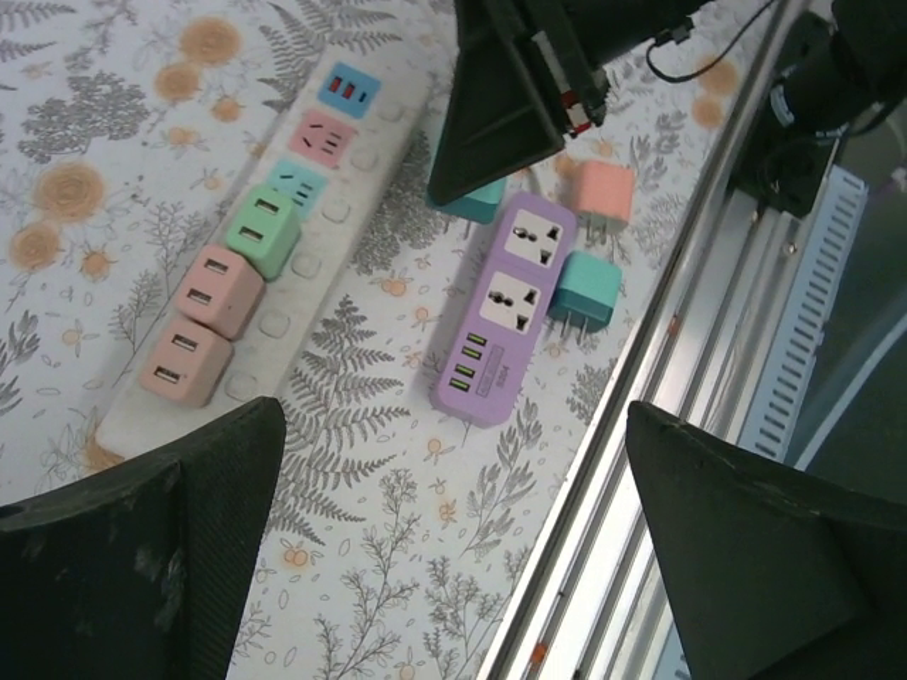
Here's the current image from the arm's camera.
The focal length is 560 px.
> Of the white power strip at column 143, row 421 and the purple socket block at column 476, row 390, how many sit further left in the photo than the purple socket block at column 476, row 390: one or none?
one
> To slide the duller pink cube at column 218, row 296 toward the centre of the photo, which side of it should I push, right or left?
left
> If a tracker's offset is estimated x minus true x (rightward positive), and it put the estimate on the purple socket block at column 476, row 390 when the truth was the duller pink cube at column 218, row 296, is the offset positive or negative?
positive
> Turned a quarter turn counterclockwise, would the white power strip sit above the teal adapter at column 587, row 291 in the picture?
no
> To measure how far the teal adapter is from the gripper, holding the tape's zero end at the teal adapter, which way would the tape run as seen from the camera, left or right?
left
